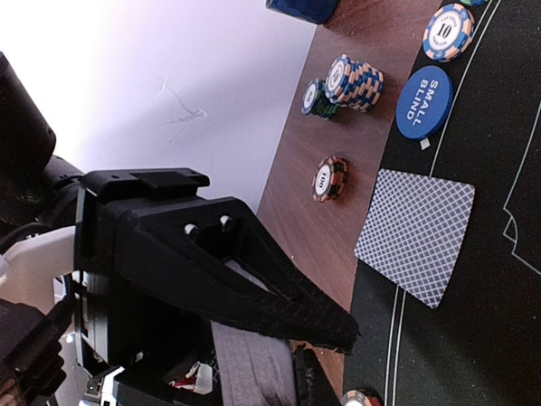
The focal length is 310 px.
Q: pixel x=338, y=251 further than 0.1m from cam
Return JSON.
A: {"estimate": true}
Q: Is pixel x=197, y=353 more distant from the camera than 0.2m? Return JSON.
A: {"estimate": false}
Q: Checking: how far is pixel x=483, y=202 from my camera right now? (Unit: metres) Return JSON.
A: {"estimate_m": 0.116}
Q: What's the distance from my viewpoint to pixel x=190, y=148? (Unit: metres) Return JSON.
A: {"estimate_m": 0.532}
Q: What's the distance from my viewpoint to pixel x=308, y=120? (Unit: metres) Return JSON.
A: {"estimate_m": 0.372}
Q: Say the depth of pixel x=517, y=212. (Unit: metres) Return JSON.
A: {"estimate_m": 0.097}
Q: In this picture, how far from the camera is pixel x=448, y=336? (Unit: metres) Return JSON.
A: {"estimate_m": 0.116}
